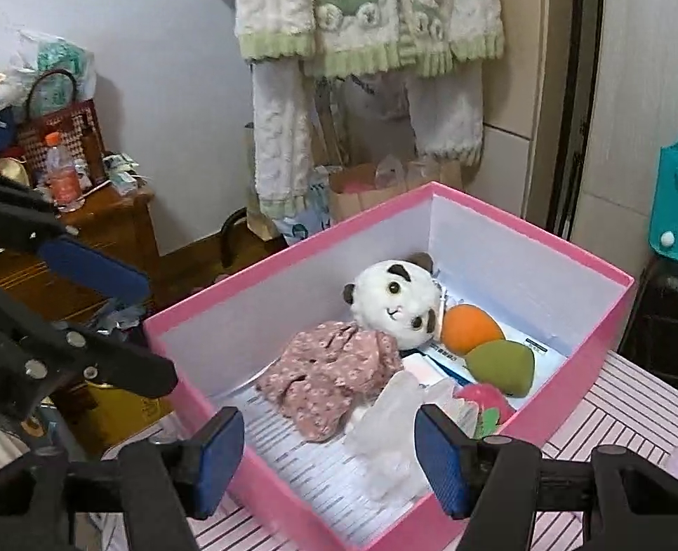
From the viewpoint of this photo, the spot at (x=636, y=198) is 942 millimetres away.
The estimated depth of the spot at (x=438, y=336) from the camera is 420 millimetres.
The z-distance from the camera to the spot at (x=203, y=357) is 368 millimetres.
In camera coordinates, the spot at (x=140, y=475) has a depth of 81 millimetres.
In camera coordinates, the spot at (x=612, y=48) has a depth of 837 millimetres.
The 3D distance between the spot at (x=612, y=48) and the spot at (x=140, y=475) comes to 1053 millimetres.
